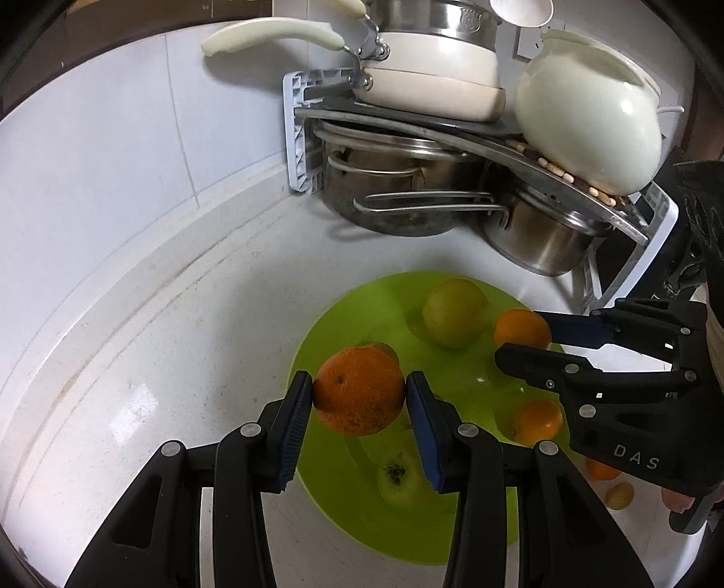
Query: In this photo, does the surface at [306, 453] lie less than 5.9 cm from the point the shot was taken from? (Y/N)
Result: N
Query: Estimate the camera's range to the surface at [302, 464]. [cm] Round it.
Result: 14 cm
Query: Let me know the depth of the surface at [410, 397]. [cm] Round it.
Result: 11 cm
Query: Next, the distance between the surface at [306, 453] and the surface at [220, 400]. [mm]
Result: 79 mm
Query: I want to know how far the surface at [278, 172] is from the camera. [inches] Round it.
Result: 12 in
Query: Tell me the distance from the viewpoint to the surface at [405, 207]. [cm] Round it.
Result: 21 cm
